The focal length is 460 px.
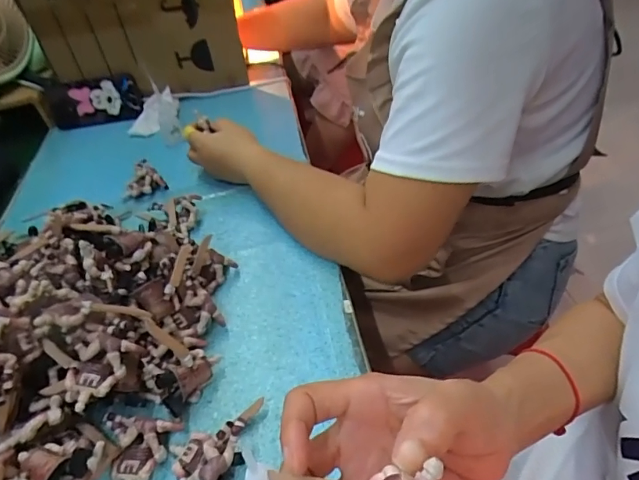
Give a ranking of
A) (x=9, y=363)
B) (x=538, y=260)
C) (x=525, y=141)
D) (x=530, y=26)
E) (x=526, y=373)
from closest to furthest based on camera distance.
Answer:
(x=526, y=373), (x=9, y=363), (x=530, y=26), (x=525, y=141), (x=538, y=260)

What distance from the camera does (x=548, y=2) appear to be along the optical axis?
0.392 m

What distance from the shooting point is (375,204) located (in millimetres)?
439

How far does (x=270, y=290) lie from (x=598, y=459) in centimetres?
31.4

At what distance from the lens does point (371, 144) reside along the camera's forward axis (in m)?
0.579

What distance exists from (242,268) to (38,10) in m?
0.521

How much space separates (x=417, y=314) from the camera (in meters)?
0.636

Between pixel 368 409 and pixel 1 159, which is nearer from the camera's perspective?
pixel 368 409

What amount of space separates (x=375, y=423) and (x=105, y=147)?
696 mm

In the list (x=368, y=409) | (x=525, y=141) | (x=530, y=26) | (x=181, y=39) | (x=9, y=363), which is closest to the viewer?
(x=368, y=409)

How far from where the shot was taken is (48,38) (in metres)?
0.708

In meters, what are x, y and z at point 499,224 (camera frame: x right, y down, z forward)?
(0.231, -0.020, 0.591)

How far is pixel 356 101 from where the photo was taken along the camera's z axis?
1.907 ft

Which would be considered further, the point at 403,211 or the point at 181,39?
the point at 181,39

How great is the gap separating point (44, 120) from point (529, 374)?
2.680 feet

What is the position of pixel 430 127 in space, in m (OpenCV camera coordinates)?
(0.098, -0.099, 0.405)

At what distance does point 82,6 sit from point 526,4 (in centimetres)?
59.7

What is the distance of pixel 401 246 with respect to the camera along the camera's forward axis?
1.462 feet

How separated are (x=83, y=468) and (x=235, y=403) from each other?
12.2cm

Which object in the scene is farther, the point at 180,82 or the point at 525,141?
the point at 180,82

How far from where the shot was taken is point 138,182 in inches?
24.00

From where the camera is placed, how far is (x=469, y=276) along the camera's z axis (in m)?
0.618

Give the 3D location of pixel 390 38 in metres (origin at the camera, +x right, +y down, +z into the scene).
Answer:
(0.069, -0.197, 0.449)
